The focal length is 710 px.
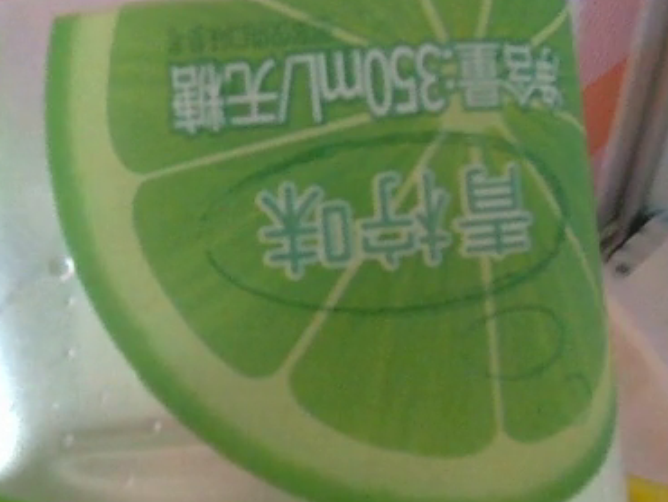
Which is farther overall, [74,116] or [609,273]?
[609,273]

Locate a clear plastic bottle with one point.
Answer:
[298,262]

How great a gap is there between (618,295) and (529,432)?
584 millimetres

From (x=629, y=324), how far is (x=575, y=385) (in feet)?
1.848

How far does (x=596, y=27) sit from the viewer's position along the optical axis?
1.611 feet

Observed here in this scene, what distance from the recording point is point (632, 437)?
50.6 centimetres

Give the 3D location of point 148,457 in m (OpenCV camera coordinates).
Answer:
(-0.013, 0.015, 0.051)

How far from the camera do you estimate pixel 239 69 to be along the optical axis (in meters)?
0.055

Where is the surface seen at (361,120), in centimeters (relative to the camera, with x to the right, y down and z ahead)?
(0.2, -1.0, 5.5)

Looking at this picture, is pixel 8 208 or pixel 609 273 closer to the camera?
pixel 8 208

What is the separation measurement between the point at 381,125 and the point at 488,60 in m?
0.011

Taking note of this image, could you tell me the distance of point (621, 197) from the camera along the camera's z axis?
66.8 cm

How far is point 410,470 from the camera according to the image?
5.1cm

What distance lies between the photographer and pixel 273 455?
5.1 cm

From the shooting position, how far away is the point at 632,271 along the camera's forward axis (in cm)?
60.8

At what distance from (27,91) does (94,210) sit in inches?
0.45

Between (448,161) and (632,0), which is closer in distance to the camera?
(448,161)

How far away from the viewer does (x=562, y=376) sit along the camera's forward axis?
55 millimetres
